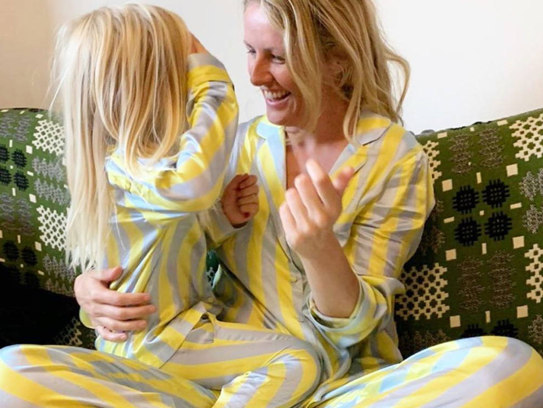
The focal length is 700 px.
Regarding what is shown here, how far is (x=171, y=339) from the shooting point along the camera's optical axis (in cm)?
115

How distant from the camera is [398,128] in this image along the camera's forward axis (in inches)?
48.6

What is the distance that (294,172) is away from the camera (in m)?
1.26

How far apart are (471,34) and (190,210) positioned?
790 mm

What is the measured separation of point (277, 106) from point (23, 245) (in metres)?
0.72

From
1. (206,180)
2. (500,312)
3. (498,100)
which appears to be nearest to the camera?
(206,180)

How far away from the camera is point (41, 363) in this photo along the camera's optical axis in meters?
0.99

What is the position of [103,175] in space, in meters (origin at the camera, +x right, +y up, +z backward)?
(-0.27, 0.05, -1.15)

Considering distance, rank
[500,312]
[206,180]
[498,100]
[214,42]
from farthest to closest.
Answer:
1. [214,42]
2. [498,100]
3. [500,312]
4. [206,180]

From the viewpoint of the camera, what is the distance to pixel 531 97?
4.80 ft

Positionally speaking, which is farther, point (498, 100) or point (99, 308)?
point (498, 100)

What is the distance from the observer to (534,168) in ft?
4.06

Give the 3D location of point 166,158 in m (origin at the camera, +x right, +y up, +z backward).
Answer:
(-0.16, 0.07, -1.09)

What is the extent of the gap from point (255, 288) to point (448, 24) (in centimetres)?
73

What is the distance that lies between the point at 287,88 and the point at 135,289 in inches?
16.3

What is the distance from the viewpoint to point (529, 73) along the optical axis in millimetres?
1445

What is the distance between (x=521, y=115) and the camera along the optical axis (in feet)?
4.25

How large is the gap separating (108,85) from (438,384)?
2.21ft

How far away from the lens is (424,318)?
131 centimetres

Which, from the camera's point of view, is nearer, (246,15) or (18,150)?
(246,15)

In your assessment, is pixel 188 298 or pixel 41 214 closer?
pixel 188 298

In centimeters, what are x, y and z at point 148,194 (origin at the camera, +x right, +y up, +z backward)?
(-19, 1, -107)

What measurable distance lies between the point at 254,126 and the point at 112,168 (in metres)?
0.32
